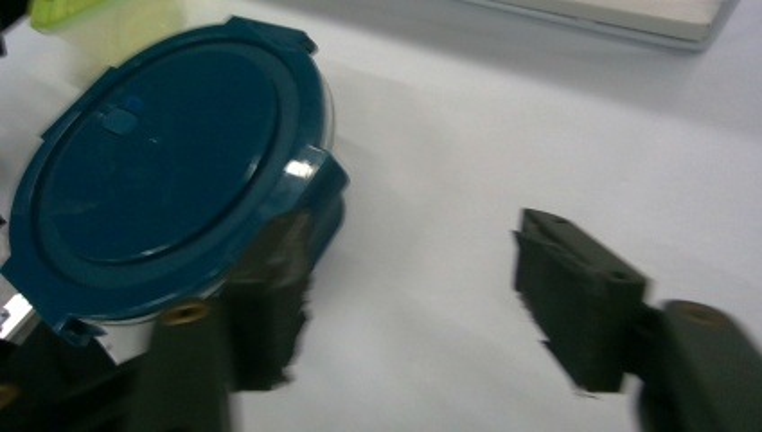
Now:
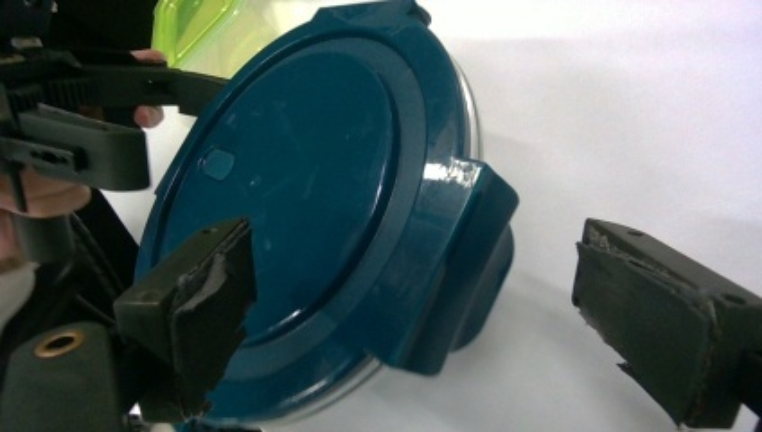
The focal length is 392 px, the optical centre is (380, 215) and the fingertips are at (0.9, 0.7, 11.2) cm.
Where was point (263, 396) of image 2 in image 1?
[124, 299]
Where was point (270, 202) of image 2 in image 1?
[167, 157]
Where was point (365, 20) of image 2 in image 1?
[268, 37]
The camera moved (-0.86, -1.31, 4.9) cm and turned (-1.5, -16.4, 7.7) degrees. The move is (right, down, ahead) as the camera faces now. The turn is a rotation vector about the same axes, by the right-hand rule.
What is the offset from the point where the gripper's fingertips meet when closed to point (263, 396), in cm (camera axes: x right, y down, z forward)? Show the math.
In image 1: (124, 299)
Lens distortion: small
With the camera's turn undone = (124, 299) rotated by (1.5, 16.4, -7.7) degrees = (273, 301)
Parallax in y = 301 - 396 = -95 px
Pixels from centre = 301 - 215 = 86 px
Depth = (focal length × move down - pixels from centre × move ahead) / parallax = (392 × (-1.31) - 86 × 4.9) / (-95) = (-513.52 - 421.4) / (-95) = -934.92 / (-95) = 9.8 cm
Right of the camera = (x - centre x) × depth / focal length = (263 - 380) × 9.8 / 392 = -2.9 cm
Down from the camera = (y - centre y) × depth / focal length = (396 - 215) × 9.8 / 392 = 4.5 cm
From the fingertips = (right, down, depth) - fingertips = (-2.9, 4.5, 9.8) - (0.9, 0.7, 11.2) = (-3.8, 3.8, -1.4) cm
Between the fingers? no
